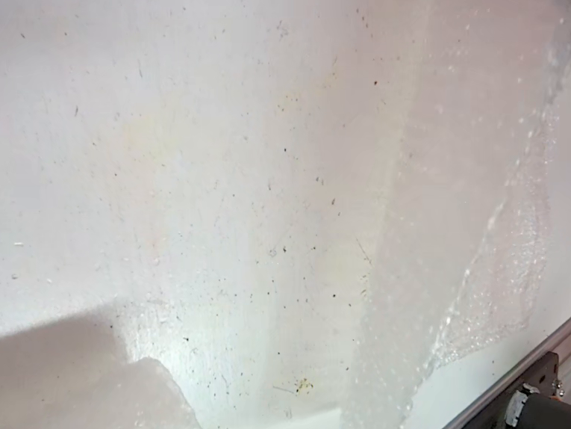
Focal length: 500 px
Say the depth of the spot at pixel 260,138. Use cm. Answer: 26.9 cm.
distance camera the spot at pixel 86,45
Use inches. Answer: 8.0 in.
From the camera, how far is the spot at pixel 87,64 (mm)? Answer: 204 mm.
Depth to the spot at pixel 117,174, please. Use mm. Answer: 217 mm.
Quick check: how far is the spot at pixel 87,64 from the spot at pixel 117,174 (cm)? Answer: 4.4 cm.
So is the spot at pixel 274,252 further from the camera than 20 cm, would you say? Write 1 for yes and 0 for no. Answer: 1
